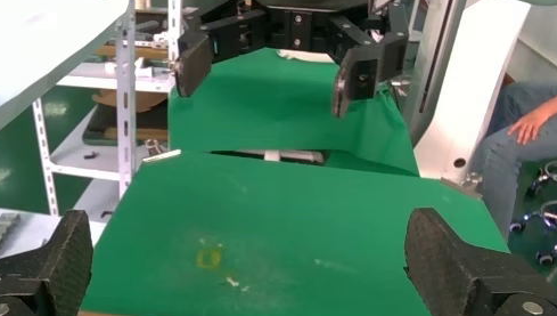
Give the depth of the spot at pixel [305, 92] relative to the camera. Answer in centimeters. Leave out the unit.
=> 137.1
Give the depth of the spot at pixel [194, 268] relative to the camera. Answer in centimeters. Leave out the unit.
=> 63.7
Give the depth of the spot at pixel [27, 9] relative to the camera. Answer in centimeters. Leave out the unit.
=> 58.4
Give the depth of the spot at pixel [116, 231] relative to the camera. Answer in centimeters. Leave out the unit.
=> 68.0
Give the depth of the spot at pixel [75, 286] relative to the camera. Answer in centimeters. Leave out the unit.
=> 12.6
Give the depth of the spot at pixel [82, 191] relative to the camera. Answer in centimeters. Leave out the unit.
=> 198.6
